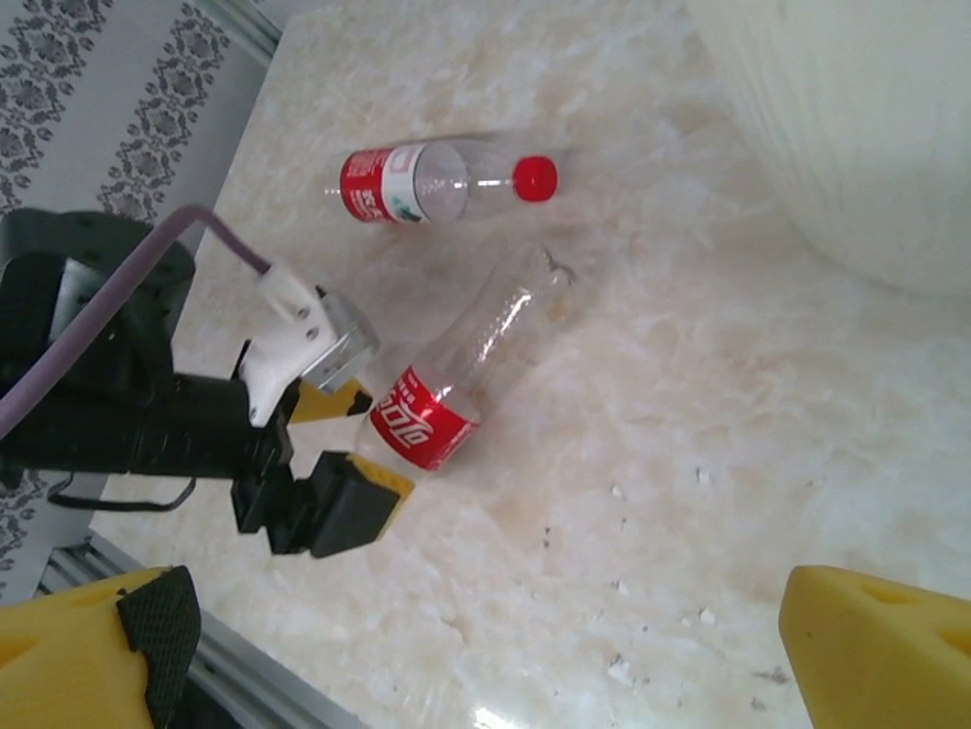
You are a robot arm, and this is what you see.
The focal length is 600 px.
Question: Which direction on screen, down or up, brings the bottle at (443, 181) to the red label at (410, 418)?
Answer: down

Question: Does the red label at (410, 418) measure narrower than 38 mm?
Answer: no

